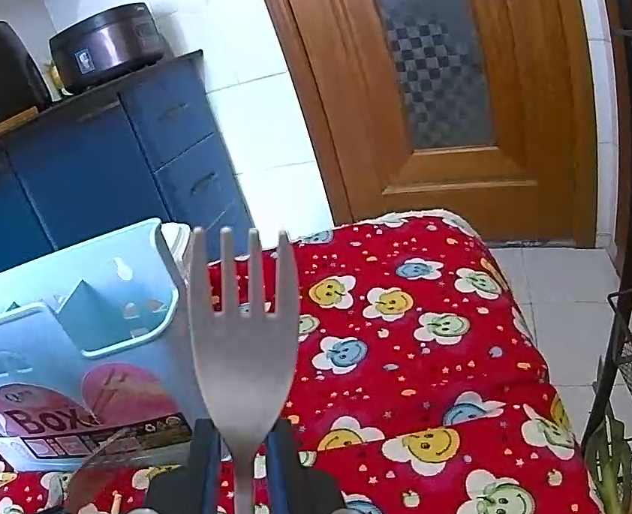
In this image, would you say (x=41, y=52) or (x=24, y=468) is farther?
(x=41, y=52)

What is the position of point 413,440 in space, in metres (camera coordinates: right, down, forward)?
(0.053, 0.092, 0.221)

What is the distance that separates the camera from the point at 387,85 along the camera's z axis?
1.262 metres

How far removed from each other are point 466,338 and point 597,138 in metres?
1.177

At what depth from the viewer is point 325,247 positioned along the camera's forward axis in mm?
425

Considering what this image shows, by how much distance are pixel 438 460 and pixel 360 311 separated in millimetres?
160

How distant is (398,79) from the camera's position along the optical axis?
4.082ft

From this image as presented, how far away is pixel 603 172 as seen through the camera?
1.166 metres

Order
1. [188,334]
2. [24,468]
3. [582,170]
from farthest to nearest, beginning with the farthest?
[582,170]
[24,468]
[188,334]

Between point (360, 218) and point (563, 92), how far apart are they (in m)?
0.770

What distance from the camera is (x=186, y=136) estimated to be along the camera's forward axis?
1287 mm

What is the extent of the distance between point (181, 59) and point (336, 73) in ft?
1.494

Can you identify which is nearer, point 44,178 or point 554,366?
point 44,178

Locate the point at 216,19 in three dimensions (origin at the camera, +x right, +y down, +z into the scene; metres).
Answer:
(-0.273, -0.744, 1.265)

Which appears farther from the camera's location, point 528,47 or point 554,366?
point 528,47

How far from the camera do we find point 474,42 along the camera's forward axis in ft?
3.691

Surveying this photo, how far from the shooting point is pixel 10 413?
22.0 centimetres

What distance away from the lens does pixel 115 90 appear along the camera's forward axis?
1006mm

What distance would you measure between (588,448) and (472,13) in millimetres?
1100

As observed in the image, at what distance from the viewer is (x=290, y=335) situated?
4.21 inches

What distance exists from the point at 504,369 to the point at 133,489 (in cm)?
23.7

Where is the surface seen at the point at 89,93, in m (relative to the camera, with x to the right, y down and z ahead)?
(-0.488, -0.386, 0.901)

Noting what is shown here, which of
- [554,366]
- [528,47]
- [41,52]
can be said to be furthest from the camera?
[41,52]
